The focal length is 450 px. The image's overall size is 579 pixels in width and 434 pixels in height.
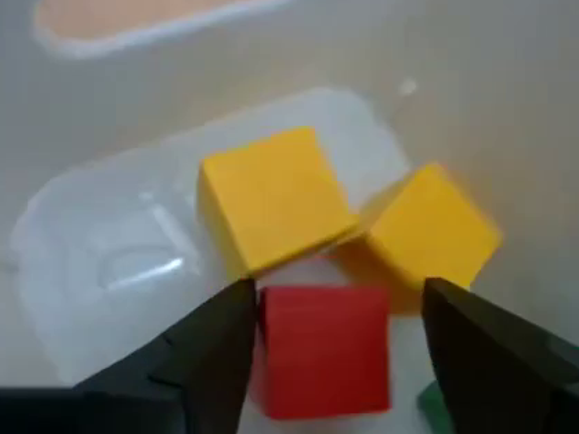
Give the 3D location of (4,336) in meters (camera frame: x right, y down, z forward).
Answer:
(-0.075, 0.031, 0.118)

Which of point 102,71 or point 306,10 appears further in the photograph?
point 306,10

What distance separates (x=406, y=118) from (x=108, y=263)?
0.105 m

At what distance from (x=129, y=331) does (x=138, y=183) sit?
0.138 ft

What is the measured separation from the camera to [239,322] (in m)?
0.088

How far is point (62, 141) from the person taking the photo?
0.131 meters

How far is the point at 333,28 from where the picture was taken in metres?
0.160

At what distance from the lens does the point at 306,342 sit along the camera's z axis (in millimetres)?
98

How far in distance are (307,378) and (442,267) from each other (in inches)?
1.77

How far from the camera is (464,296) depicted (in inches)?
3.63

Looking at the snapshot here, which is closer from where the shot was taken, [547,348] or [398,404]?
[547,348]

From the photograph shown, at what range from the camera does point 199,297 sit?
0.425 feet

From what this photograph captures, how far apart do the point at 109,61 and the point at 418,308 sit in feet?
0.383

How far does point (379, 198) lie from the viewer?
0.135 m

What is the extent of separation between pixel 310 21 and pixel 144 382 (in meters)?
0.137

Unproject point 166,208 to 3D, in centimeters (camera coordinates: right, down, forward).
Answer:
(-3.6, -0.3, 13.2)

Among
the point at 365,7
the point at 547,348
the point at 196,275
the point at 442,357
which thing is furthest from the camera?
the point at 365,7

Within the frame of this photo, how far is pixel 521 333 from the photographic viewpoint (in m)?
0.074

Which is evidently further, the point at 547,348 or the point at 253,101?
the point at 253,101

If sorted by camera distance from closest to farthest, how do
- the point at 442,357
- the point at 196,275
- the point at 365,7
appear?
the point at 442,357, the point at 196,275, the point at 365,7

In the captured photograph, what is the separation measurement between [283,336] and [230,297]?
0.048ft

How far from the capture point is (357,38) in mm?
157

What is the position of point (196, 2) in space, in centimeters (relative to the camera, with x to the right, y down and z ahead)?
(-3.1, -7.2, 15.0)
